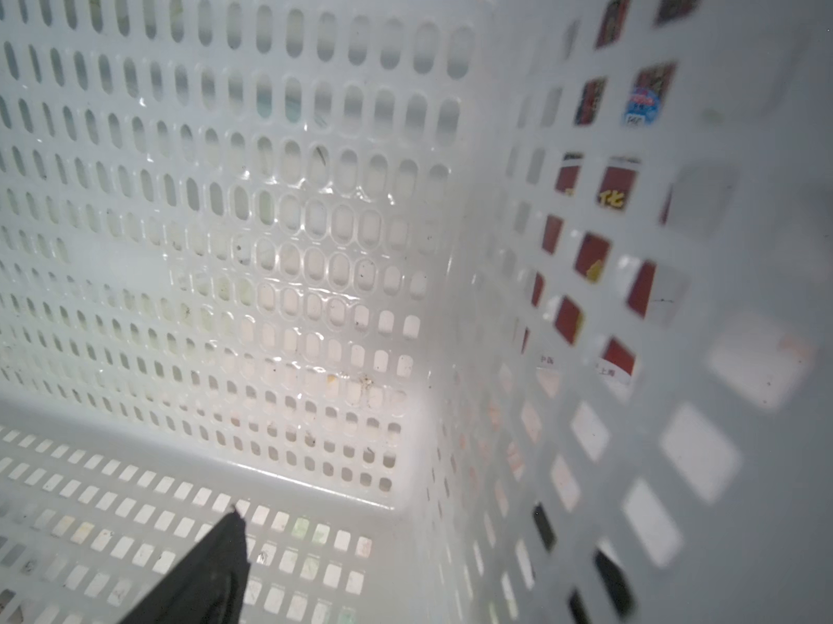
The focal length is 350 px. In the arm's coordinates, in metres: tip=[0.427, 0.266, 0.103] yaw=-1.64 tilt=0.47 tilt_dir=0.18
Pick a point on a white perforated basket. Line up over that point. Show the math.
White perforated basket: at (425, 278)
Where the gripper would land: (403, 421)
Error right in the image ≈ 0.012 m
Error up in the image ≈ 0.069 m
Image right, in the arm's axes = (cos(yaw), sin(yaw)) = (cos(-1.64), sin(-1.64)) = (-0.069, -0.998)
Image up, in the arm's axes = (-sin(yaw), cos(yaw)) = (0.998, -0.069)
Move = error right * image right + error up * image up = 0.012 * (-0.069, -0.998) + 0.069 * (0.998, -0.069) = (0.068, -0.017) m
Target = tip + move = (0.427, 0.266) + (0.068, -0.017) = (0.495, 0.249) m
Length of the move = sqrt(0.068^2 + (-0.017)^2) = 0.070 m
Lined up already (within 0.02 m)? 0.070 >= 0.02, so no
